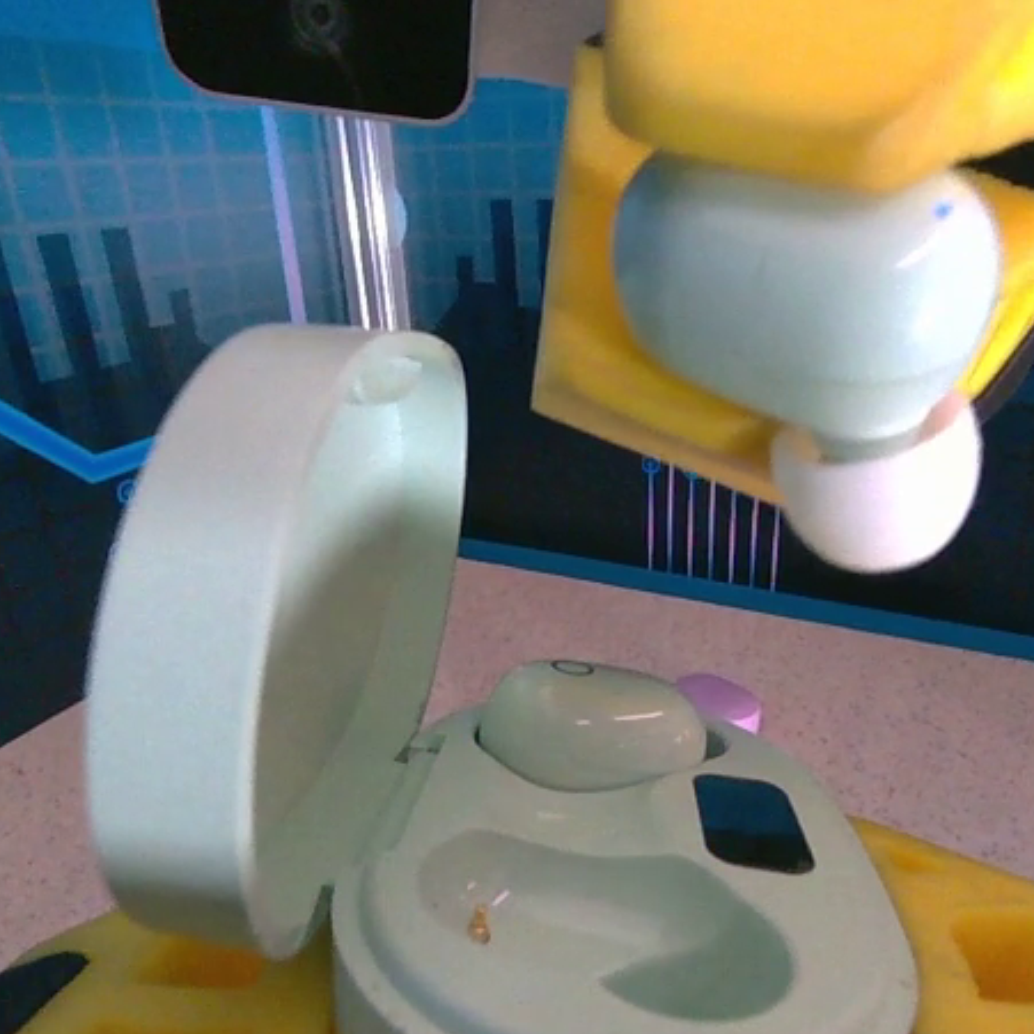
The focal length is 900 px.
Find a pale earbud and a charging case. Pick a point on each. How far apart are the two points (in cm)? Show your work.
Pale earbud: at (567, 723), depth ≈ 7.7 cm
Charging case: at (684, 934), depth ≈ 6.0 cm
Offset in the image plane ≈ 1.4 cm
Depth offset = 7.7 - 6.0 = 1.7 cm
Straight-line distance = √(offset in the image plane² + depth offset²) = √(1.4² + 1.7²) = 2.2 cm
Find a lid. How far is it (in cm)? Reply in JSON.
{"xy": [342, 459], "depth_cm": 7.0}
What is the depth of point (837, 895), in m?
0.061
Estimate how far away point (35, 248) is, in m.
0.534
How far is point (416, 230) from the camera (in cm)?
76.1
